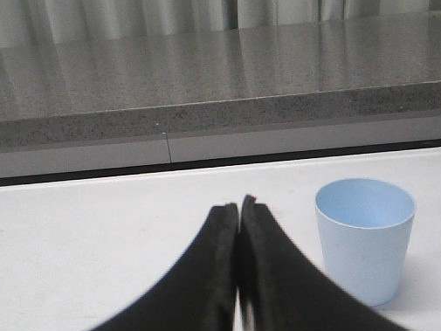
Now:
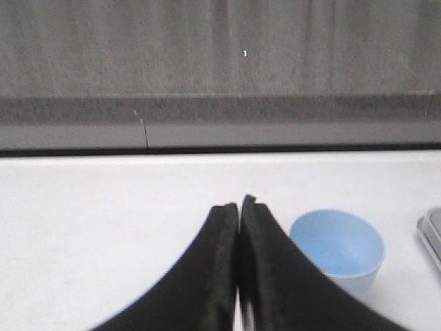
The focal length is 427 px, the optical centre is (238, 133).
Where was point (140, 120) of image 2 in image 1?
[162, 134]
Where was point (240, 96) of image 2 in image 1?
[257, 100]
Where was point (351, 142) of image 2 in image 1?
[373, 140]
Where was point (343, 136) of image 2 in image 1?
[364, 134]
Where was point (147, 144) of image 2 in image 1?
[171, 159]
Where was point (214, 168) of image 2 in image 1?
[237, 173]
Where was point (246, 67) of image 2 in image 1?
[261, 78]
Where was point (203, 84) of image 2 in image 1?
[221, 93]
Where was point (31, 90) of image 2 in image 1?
[58, 111]
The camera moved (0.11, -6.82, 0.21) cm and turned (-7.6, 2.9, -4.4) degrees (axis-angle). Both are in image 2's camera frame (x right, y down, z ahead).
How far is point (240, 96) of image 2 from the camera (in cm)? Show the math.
Same point in image 1: (257, 100)
Lens distortion: small
Corrected for the turn = (257, 100) rotated by (7.6, -2.9, 4.4) degrees = (240, 43)
Parallax in y = 43 − 96 = -53 px
Pixels from centre = 43 − 133 = -90 px
Depth = (focal length × move down − pixels from centre × move ahead) ÷ parallax = (427 × (-6.82) − (-90) × 0.21) ÷ (-53) = (-2912.14 − (-18.9)) ÷ (-53) = -2893.24 ÷ (-53) = 54.6 cm
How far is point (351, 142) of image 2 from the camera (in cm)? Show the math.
Same point in image 1: (373, 140)
Lens distortion: small
Corrected for the turn = (373, 140) rotated by (7.6, -2.9, 4.4) degrees = (351, 93)
Parallax in y = 93 − 142 = -49 px
Pixels from centre = 93 − 133 = -40 px
Depth = (focal length × move down − pixels from centre × move ahead) ÷ parallax = (427 × (-6.82) − (-40) × 0.21) ÷ (-49) = (-2912.14 − (-8.4)) ÷ (-49) = -2903.74 ÷ (-49) = 59.3 cm
